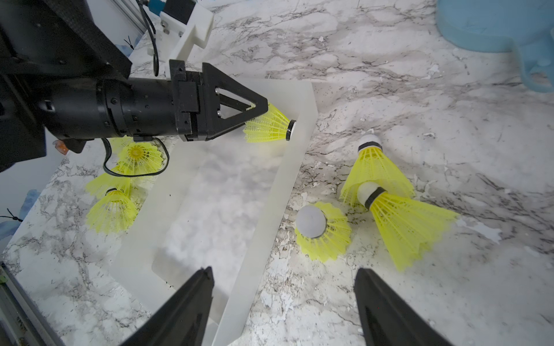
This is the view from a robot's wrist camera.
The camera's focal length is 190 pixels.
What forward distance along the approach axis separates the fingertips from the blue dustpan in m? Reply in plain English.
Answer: 0.228 meters.
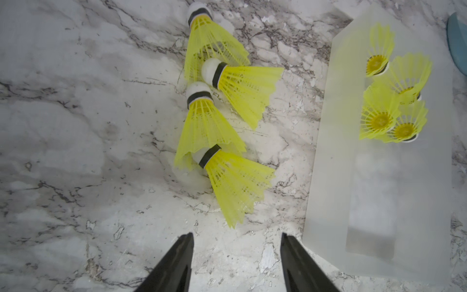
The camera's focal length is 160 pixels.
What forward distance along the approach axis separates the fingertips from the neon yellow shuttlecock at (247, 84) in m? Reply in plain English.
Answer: 0.109 meters.
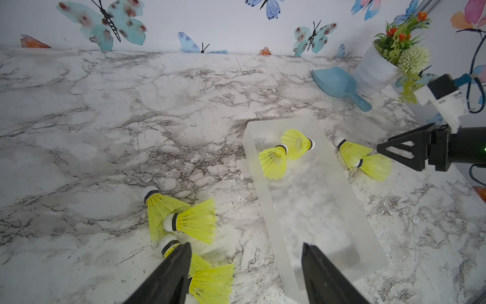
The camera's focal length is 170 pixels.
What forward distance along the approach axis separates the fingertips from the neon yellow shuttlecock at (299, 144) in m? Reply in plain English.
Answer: 0.271 meters.
